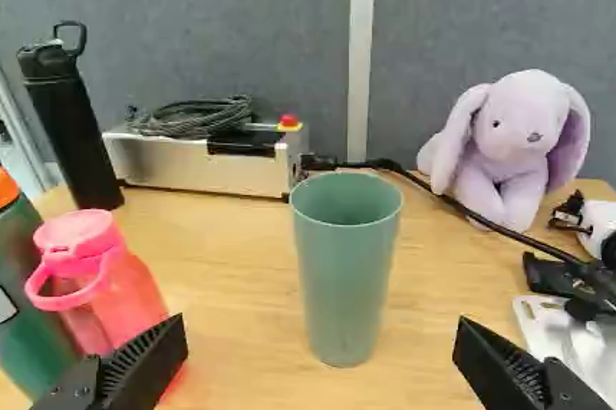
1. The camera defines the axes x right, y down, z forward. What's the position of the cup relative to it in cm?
(1.7, 1.6, 24.4)
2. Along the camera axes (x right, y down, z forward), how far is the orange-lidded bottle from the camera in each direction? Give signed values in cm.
(-20.2, 1.4, 21.0)
